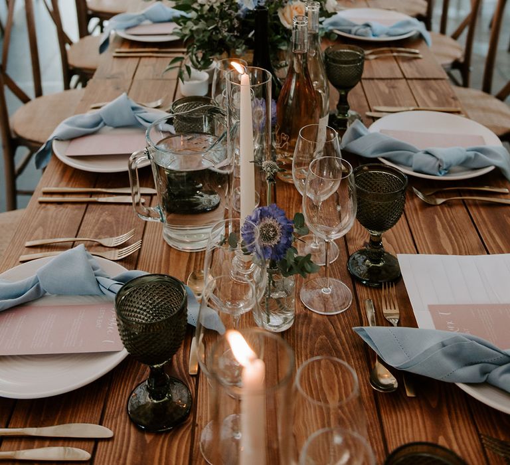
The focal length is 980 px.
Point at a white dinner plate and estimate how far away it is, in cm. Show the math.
Pixel: (437, 128)
Edges: (375, 121), (501, 144)
Size in the image = √((501 − 375)² + (144 − 121)²) = 128 px
Actual size ≈ 23.4 cm
Depth = focal length × actual size / size in the image = 980 × 23.4 / 128 = 179.2 cm
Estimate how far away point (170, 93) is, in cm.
196.2
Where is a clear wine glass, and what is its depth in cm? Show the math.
Pixel: (329, 226)
Edges: (326, 313), (331, 157)
Size in the image = √((331 − 326)² + (313 − 157)²) = 156 px
Actual size ≈ 21.4 cm
Depth = focal length × actual size / size in the image = 980 × 21.4 / 156 = 134.4 cm
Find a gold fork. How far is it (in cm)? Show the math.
Pixel: (103, 254)
Edges: (19, 257), (139, 249)
Size in the image = √((139 − 19)² + (257 − 249)²) = 120 px
Actual size ≈ 18.0 cm
Depth = focal length × actual size / size in the image = 980 × 18.0 / 120 = 147.0 cm
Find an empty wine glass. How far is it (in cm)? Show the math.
Pixel: (155, 347)
Edges: (149, 274), (161, 430)
Size in the image = √((161 − 149)² + (430 − 274)²) = 156 px
Actual size ≈ 19.4 cm
Depth = focal length × actual size / size in the image = 980 × 19.4 / 156 = 121.9 cm
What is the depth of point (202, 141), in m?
1.520
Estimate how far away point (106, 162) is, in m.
1.680
